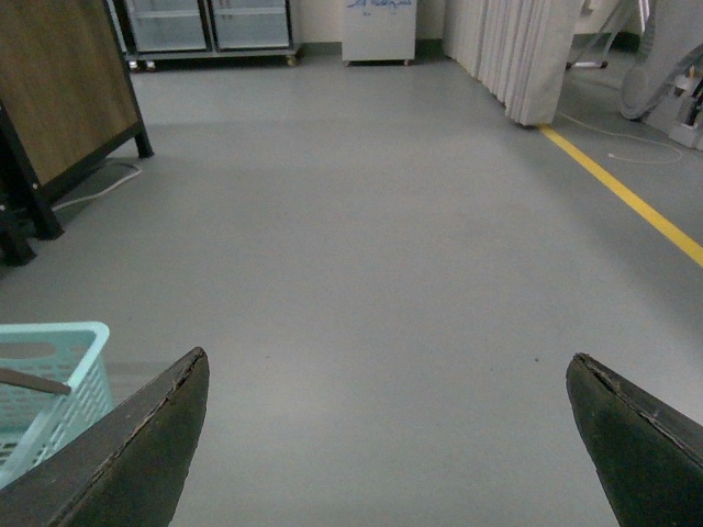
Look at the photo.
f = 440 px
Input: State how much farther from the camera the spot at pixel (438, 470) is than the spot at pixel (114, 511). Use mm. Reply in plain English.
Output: From the camera, the spot at pixel (438, 470) is more distant than the spot at pixel (114, 511) by 591 millimetres.
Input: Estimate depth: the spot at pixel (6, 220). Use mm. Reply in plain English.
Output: The estimated depth of the spot at pixel (6, 220) from the camera is 1112 millimetres.
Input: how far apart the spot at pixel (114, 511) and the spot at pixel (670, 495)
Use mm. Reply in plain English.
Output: The distance separating the spot at pixel (114, 511) and the spot at pixel (670, 495) is roughly 89 millimetres.
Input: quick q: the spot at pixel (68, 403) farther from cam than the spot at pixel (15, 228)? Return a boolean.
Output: False
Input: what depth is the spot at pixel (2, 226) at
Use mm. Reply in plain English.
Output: The distance from the camera to the spot at pixel (2, 226) is 1104 millimetres.
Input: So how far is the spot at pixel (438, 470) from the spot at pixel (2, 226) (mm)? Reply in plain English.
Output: Measured point to point, the spot at pixel (438, 470) and the spot at pixel (2, 226) are 1188 millimetres apart.
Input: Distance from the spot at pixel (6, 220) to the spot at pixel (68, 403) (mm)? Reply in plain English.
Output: The estimated distance from the spot at pixel (6, 220) to the spot at pixel (68, 403) is 822 millimetres.
